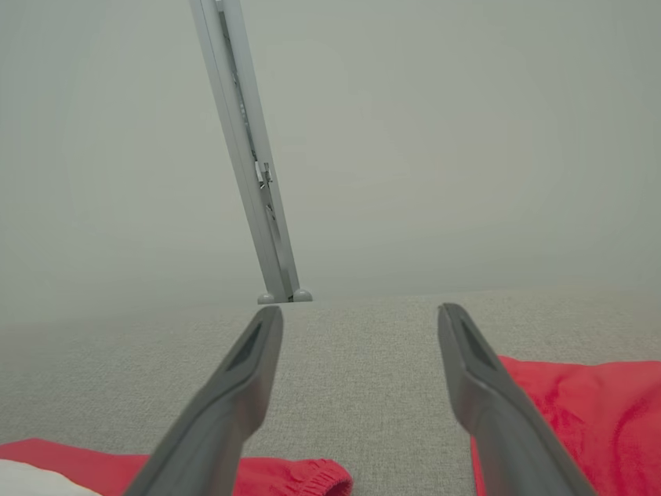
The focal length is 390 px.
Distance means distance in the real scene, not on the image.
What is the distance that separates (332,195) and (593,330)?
0.52 meters

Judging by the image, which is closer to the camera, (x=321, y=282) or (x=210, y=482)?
(x=210, y=482)

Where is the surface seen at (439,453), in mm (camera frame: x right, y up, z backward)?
(74, -139, -246)

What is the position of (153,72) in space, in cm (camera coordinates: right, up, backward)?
(-32.5, 32.2, -76.1)

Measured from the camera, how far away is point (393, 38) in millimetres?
674

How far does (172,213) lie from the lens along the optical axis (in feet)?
2.71

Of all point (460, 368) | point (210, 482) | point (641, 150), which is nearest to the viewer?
point (210, 482)

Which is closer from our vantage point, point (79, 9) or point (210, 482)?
point (210, 482)

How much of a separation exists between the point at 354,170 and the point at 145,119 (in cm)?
41.5

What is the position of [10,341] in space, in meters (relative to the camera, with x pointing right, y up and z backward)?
(-0.421, -0.123, -0.518)

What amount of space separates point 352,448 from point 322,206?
558 mm

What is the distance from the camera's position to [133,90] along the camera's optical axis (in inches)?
30.55

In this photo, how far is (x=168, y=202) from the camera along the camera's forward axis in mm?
823

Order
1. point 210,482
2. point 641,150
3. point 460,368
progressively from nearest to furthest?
point 210,482, point 460,368, point 641,150

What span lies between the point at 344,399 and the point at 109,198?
29.22 inches

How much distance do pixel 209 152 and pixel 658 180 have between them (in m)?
0.82

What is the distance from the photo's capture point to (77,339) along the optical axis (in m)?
0.50

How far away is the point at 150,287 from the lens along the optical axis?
0.88 m

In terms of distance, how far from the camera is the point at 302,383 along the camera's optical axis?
13.53 inches

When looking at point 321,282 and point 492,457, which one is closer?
point 492,457

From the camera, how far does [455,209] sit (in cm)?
72.7

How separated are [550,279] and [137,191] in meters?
0.85

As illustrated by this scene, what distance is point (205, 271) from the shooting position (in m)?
0.85
